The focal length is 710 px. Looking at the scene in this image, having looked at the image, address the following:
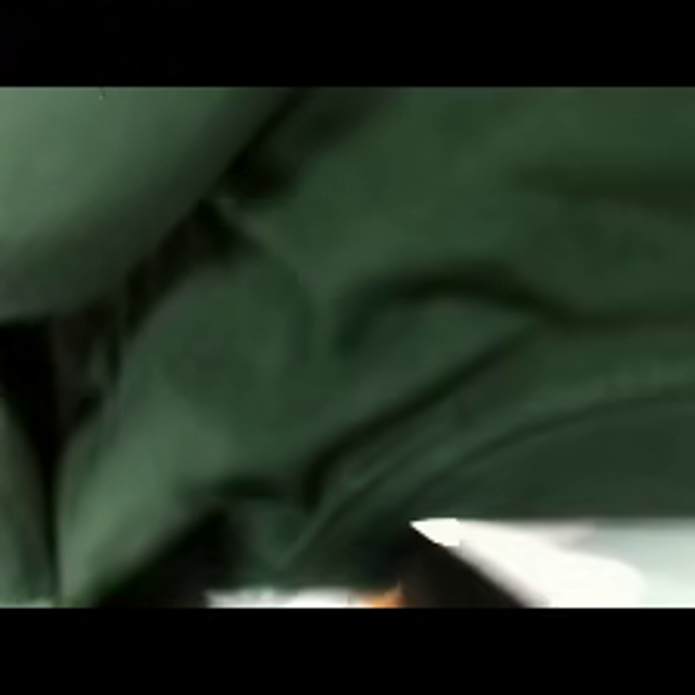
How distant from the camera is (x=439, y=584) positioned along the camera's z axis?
0.468 feet
